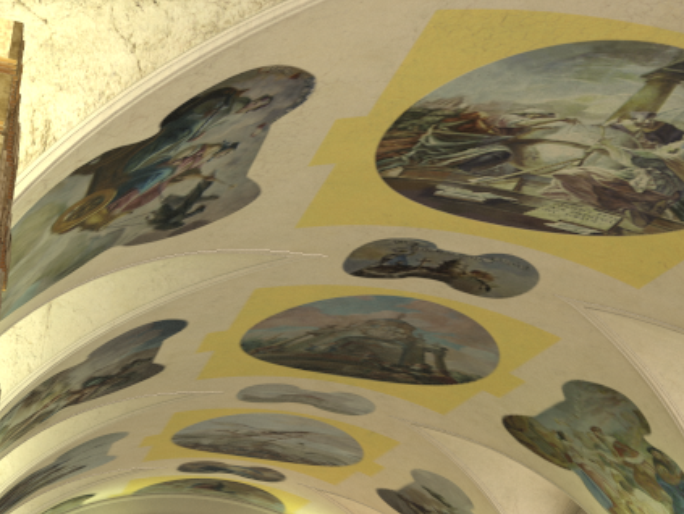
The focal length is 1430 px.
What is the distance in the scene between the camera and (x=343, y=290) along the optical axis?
1903 cm

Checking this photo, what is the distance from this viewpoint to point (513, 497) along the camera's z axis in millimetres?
26724

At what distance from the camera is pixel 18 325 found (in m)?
17.7

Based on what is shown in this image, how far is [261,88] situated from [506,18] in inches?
80.9

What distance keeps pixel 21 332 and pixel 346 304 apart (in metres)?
4.38

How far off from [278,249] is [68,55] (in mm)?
6700

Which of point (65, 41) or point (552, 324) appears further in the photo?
point (552, 324)

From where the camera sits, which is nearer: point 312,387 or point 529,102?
point 529,102

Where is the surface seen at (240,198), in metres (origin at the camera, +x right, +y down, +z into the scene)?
(-1.01, -0.58, 14.69)

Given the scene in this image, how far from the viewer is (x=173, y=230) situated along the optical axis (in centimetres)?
1493

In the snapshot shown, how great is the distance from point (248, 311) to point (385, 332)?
7.61ft

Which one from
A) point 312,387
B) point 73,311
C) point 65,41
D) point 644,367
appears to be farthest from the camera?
point 312,387

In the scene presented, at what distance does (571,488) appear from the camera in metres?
23.7

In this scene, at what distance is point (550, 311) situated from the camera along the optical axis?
61.1 ft

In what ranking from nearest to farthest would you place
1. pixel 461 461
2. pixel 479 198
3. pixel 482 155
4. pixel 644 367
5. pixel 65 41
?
1. pixel 65 41
2. pixel 482 155
3. pixel 479 198
4. pixel 644 367
5. pixel 461 461

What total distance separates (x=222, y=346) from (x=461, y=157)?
784 cm

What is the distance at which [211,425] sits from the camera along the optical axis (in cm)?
2771

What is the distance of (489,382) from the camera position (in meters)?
22.0

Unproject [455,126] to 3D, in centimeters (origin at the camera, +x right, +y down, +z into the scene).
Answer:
(108, -123, 1379)

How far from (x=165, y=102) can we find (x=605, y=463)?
1292 cm

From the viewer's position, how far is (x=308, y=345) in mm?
21828

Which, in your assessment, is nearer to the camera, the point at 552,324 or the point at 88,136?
the point at 88,136

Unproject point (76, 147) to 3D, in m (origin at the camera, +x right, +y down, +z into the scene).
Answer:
(-1.91, -0.78, 10.80)
